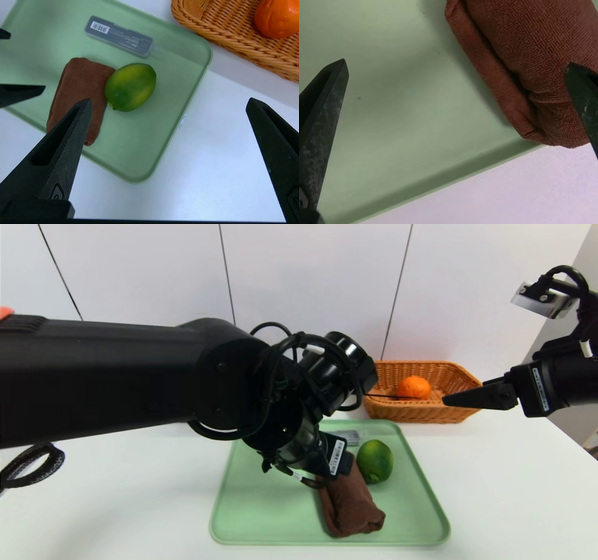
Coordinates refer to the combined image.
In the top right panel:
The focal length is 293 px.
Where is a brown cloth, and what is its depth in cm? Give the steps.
Position in the image: (532, 46)
Opposite edges: (482, 78), (594, 6)
Span in pixels = √((594 - 482)² + (78 - 6)²) = 133 px
Actual span ≈ 7.6 cm
Distance from the camera = focal length × actual span / span in pixels = 293 × 7.6 / 133 = 16.7 cm
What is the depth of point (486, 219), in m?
0.236
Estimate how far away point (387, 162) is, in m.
0.227
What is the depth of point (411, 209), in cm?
23.5
